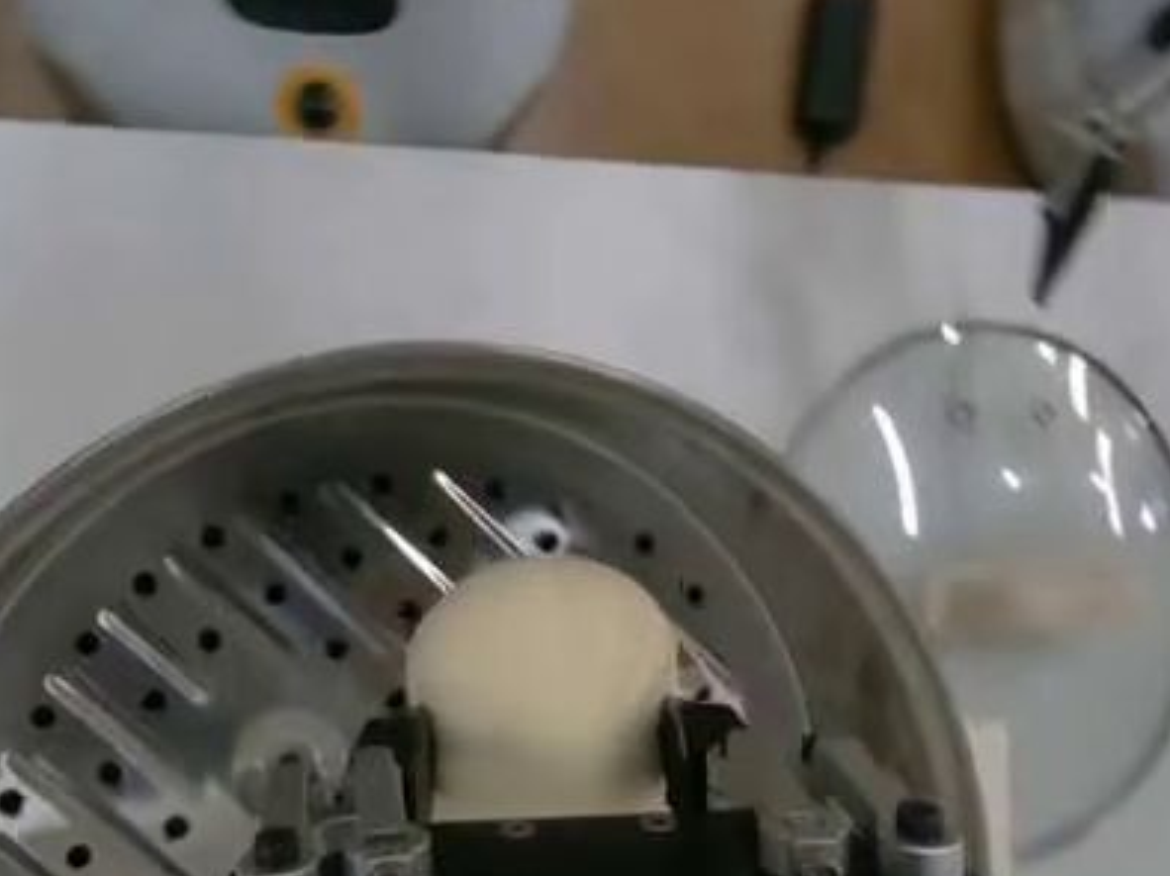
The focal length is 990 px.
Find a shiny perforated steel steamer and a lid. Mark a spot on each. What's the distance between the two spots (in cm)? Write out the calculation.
Shiny perforated steel steamer: pixel (152, 639), depth ≈ 27.7 cm
Lid: pixel (984, 455), depth ≈ 51.3 cm
Difference in the image plane ≈ 35.6 cm
Depth difference = 51.3 − 27.7 = 23.6 cm
Total distance = √(difference in the image plane² + depth difference²) = √(35.6² + 23.6²) = 42.7 cm
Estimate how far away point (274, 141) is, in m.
0.44
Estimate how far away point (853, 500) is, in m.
0.49
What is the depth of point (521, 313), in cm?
46.8
